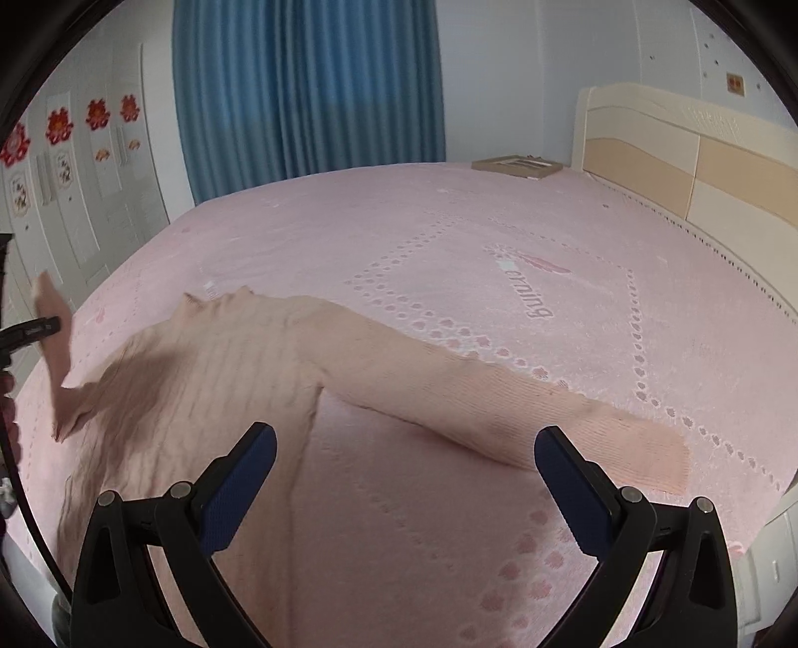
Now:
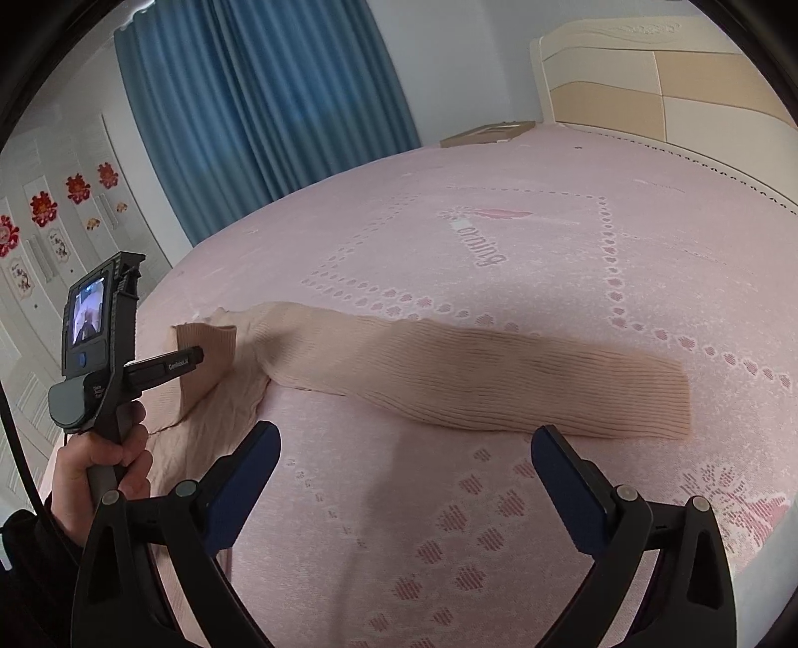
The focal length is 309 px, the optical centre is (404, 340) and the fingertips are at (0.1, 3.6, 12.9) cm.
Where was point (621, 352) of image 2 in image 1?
[642, 421]
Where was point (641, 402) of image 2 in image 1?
[654, 462]
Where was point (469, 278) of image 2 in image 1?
[522, 327]
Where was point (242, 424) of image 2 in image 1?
[290, 430]
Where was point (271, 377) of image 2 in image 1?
[326, 387]
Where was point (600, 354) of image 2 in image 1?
[628, 420]
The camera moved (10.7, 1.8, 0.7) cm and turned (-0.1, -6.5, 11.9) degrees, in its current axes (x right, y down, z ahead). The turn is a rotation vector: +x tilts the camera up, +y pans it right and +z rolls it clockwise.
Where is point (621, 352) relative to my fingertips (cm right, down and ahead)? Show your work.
In image 1: (642, 421)
Lens distortion: too large to triangulate
Depth: about 19.7 cm
Right of the camera: about 16.9 cm
Down from the camera: about 0.9 cm
Offset = (right, down, depth) - fingertips = (16.9, 0.9, 19.7) - (0.1, 3.6, 12.9) = (16.8, -2.7, 6.8) cm
Between the fingers? no
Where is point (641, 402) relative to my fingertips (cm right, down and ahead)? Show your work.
In image 1: (654, 462)
Lens distortion: too large to triangulate
Depth: about 16.2 cm
Right of the camera: about 16.2 cm
Down from the camera: about 4.2 cm
Offset = (right, down, depth) - fingertips = (16.2, 4.2, 16.2) - (0.1, 3.6, 12.9) = (16.1, 0.6, 3.3) cm
Between the fingers? no
